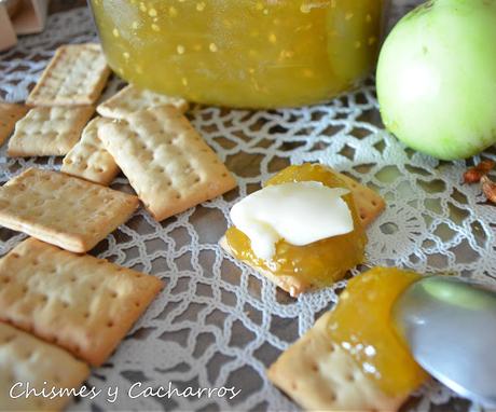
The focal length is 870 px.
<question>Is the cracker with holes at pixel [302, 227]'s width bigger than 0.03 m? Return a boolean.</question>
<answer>true</answer>
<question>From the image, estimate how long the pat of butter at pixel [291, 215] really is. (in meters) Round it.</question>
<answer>around 0.04 m</answer>
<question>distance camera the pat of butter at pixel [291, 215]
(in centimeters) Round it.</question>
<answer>Estimated at 30 cm.</answer>
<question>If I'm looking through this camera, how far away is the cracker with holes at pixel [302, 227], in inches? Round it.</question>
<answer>12 in from the camera.</answer>
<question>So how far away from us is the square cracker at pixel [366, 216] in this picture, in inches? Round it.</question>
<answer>Around 12 in.</answer>
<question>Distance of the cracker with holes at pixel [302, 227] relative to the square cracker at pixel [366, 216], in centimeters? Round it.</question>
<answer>About 3 cm, straight-line.</answer>
